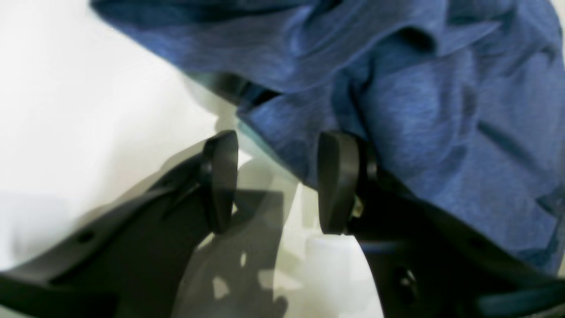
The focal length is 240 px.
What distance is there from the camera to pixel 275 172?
0.449ft

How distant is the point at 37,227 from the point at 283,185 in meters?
0.107

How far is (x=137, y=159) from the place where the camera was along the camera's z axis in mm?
103

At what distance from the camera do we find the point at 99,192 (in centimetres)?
9.7

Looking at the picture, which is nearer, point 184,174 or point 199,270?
point 184,174

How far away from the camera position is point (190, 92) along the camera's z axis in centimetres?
11.3

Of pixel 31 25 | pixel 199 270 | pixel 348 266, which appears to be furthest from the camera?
pixel 348 266

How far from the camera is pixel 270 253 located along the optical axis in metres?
0.142

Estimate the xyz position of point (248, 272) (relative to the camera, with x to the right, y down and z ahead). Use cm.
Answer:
(-2.2, 6.3, 13.6)

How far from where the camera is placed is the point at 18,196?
8.5 cm

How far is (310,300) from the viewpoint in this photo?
0.159m

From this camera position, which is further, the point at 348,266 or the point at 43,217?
the point at 348,266

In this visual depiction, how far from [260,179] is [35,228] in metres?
0.093

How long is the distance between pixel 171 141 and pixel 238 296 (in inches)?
3.59

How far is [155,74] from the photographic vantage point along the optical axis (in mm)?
106

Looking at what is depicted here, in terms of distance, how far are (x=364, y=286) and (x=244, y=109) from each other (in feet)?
0.523

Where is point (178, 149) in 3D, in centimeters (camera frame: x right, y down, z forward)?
(-5.1, -0.5, 11.3)

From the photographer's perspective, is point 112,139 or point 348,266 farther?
point 348,266

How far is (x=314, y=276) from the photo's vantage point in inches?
6.28

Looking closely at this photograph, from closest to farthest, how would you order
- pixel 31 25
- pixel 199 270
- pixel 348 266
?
pixel 31 25 → pixel 199 270 → pixel 348 266

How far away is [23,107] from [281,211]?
0.119 metres

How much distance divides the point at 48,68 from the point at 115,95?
0.071 ft

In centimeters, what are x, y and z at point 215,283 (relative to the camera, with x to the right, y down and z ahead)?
(-3.8, 6.5, 12.7)
